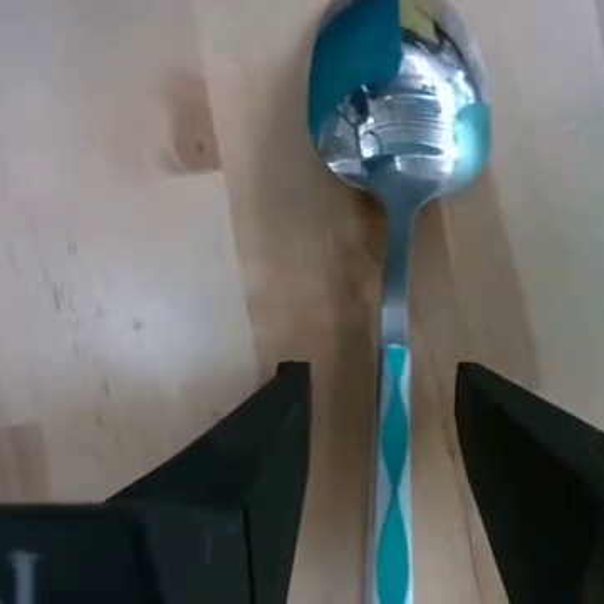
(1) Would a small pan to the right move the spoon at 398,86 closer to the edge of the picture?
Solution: no
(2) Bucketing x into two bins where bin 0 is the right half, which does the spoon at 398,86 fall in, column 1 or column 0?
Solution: column 0
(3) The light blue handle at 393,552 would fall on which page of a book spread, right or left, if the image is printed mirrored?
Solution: left
